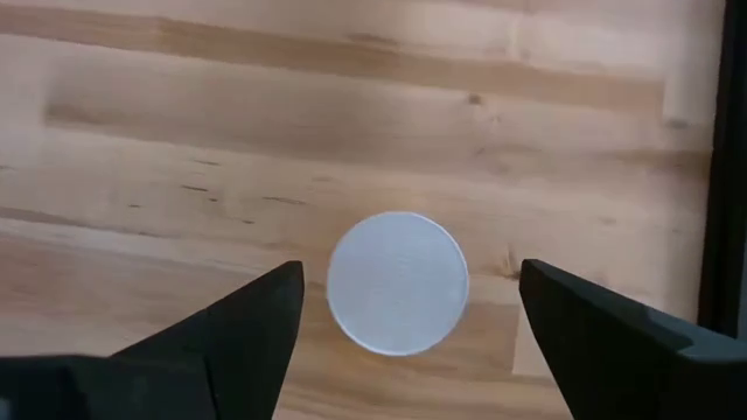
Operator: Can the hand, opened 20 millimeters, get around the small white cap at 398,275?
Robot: No.
